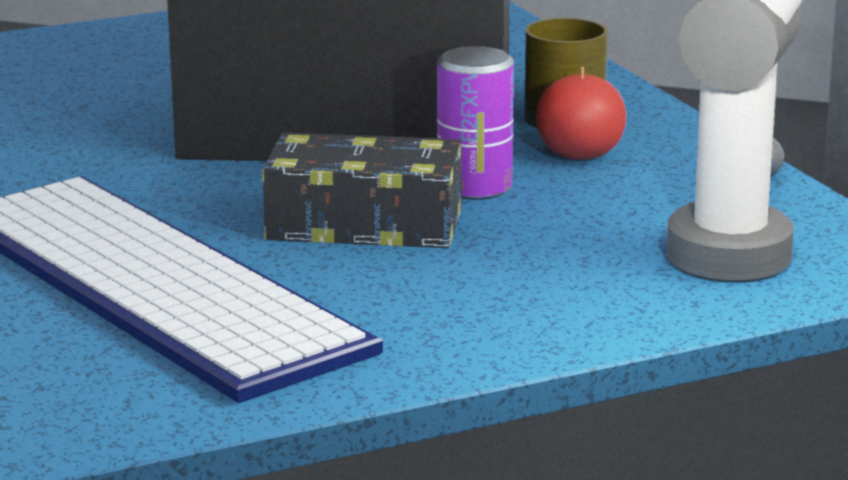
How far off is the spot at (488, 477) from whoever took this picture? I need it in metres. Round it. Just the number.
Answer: 3.4
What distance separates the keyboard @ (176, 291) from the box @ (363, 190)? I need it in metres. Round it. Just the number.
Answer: 0.2
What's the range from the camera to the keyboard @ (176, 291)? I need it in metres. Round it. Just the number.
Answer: 1.7
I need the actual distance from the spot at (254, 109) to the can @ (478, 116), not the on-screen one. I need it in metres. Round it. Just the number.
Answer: 0.2
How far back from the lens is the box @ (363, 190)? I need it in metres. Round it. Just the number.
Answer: 1.8
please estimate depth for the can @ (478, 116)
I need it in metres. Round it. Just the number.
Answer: 1.9
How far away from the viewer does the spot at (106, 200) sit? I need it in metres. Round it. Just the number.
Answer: 1.9
